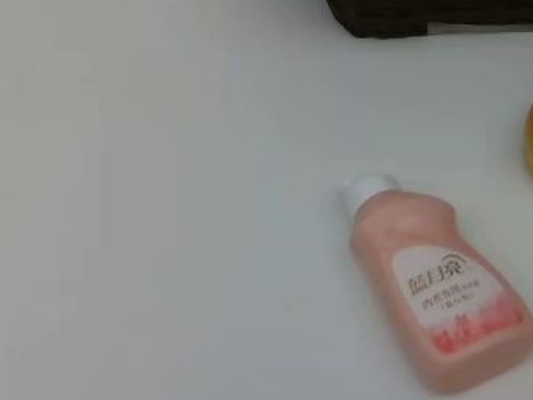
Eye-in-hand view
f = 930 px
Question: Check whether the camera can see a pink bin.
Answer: No

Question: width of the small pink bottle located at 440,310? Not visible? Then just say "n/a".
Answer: I'd estimate 5.0 cm.

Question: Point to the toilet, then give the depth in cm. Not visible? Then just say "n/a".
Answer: n/a

